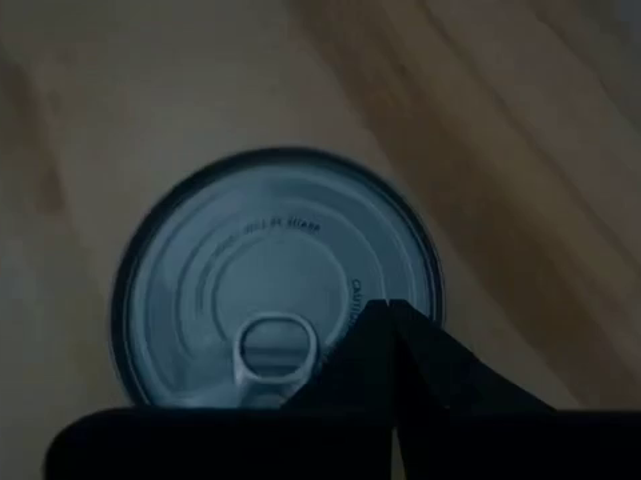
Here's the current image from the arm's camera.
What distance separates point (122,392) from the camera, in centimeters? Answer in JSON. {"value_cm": 12.6}
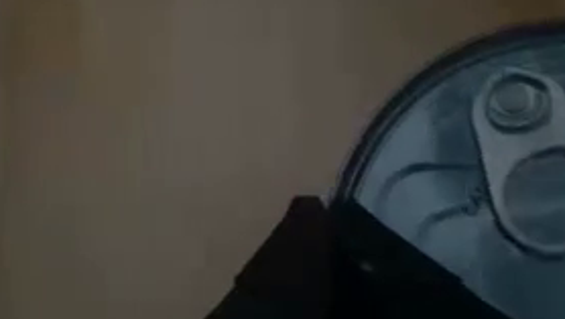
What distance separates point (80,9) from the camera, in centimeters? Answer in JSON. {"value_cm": 16.7}
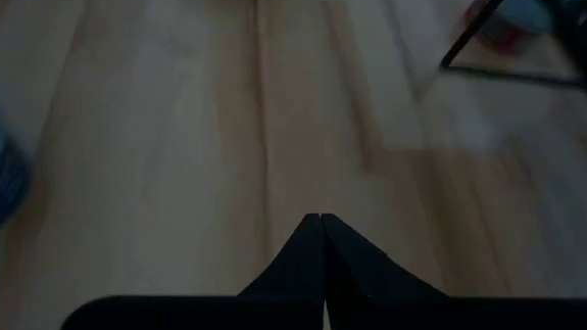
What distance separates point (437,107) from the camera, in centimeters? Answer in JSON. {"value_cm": 29.8}
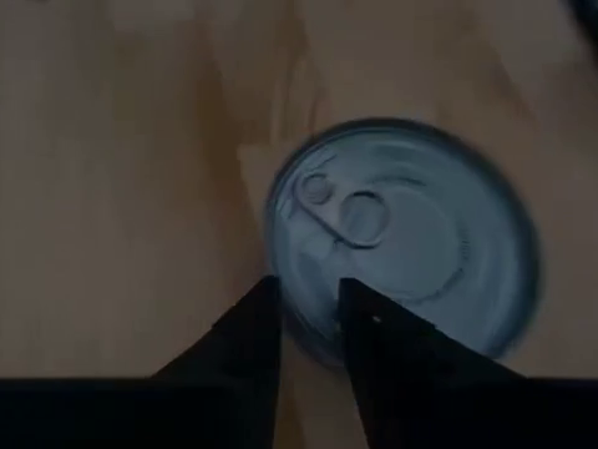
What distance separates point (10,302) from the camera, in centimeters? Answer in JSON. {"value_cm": 13.4}
